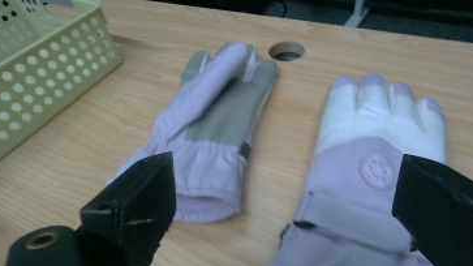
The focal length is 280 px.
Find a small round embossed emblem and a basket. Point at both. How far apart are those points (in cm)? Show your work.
Small round embossed emblem: at (377, 171), depth ≈ 21.3 cm
Basket: at (48, 55), depth ≈ 32.2 cm
Difference across the image ≈ 35.2 cm
Depth difference = 32.2 − 21.3 = 10.9 cm
Distance = √(difference across the image² + depth difference²) = √(35.2² + 10.9²) = 36.8 cm
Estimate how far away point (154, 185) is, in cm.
7.8
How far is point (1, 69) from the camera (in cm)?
28.8
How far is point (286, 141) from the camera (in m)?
0.289
